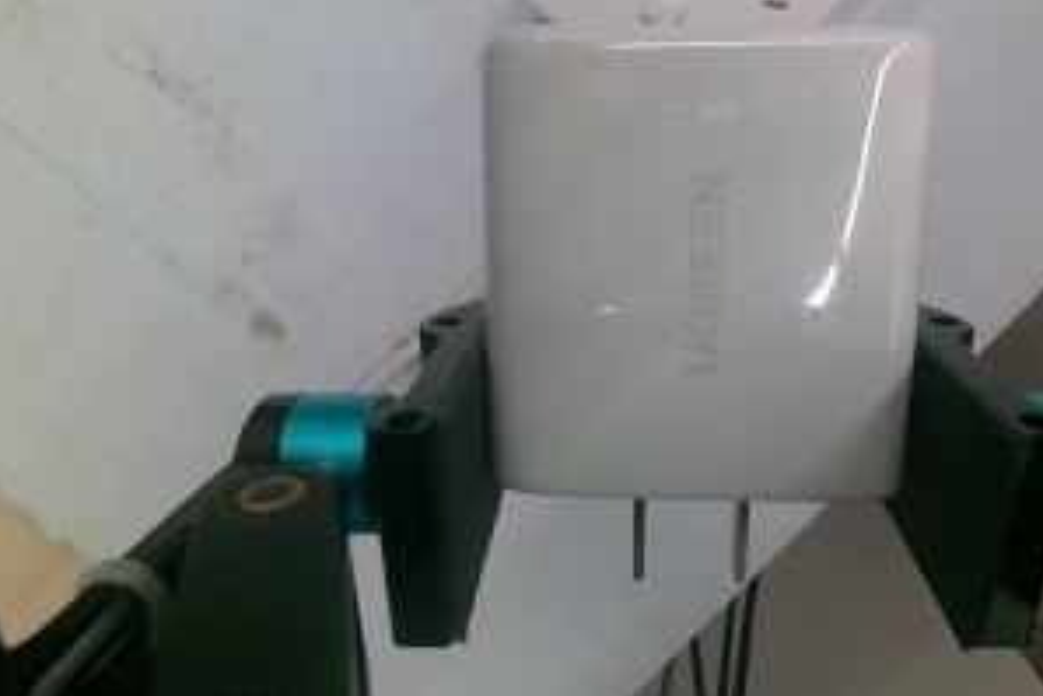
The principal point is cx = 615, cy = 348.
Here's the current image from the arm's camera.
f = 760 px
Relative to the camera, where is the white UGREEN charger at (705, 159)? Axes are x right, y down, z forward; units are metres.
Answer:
(0.010, -0.022, 0.089)
